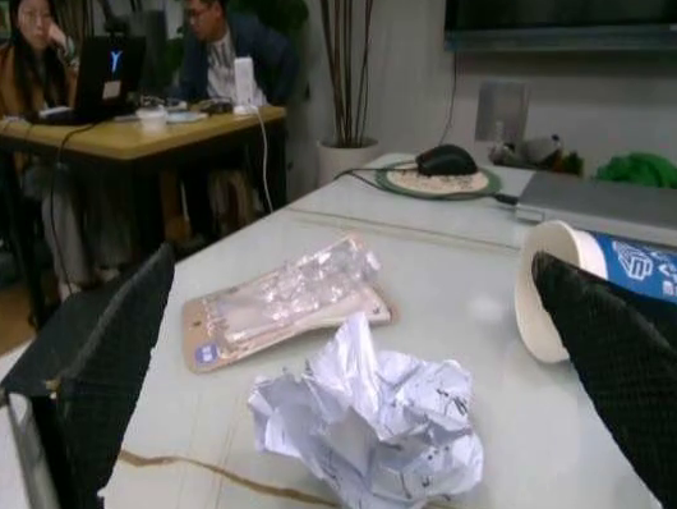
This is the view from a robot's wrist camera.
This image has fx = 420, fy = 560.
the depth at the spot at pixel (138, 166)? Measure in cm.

About 118.2cm

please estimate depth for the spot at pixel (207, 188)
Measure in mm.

About 2264mm

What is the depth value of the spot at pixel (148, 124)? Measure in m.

About 1.384m

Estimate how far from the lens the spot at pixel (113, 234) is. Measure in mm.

About 1931mm

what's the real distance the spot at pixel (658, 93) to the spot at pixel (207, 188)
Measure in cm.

About 221.3cm

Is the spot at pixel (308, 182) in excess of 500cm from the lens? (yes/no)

No

